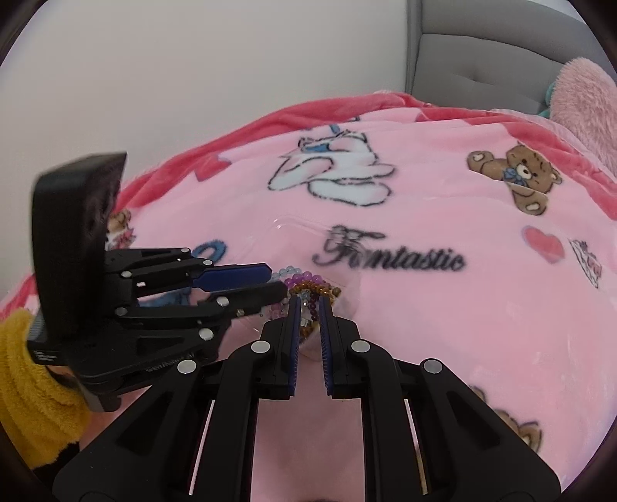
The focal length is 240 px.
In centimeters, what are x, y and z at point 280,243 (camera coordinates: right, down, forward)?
(-3.1, -0.1, 27.5)

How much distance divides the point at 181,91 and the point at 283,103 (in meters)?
0.327

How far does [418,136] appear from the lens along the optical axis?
41.4 cm

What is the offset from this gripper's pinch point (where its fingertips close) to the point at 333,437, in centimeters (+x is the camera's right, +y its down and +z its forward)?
(1.9, 10.9, 0.5)

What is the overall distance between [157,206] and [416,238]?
451 mm

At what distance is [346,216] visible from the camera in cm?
28.3

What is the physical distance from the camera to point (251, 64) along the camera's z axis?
53.8cm

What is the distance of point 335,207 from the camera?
29.1 centimetres

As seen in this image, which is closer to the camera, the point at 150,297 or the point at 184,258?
the point at 184,258

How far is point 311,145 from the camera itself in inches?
17.41

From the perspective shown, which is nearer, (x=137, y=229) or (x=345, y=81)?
(x=137, y=229)

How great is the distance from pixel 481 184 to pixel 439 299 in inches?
9.39

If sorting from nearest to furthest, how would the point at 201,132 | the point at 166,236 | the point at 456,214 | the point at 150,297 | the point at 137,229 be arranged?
the point at 150,297
the point at 456,214
the point at 166,236
the point at 137,229
the point at 201,132

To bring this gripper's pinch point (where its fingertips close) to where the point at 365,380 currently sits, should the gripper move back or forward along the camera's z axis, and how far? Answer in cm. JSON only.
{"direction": "back", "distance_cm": 6.2}

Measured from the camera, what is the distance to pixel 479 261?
0.212m

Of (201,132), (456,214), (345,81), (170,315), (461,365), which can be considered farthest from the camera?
(345,81)

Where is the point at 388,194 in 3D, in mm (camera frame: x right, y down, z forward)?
(111, -66, 305)

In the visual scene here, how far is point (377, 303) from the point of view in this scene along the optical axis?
0.211m

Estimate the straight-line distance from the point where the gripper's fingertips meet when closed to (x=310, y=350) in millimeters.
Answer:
80

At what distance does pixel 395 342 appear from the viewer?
0.596ft

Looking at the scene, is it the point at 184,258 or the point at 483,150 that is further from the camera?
the point at 483,150

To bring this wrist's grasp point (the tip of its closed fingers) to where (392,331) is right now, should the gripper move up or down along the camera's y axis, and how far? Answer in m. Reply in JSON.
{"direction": "down", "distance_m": 0.041}

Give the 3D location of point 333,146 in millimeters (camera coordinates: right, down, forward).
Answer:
(50, -181, 418)

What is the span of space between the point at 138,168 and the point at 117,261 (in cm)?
59.3

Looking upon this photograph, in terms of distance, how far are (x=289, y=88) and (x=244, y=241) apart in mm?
612

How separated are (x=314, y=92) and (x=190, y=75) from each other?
41.4 centimetres

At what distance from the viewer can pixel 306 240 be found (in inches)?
10.72
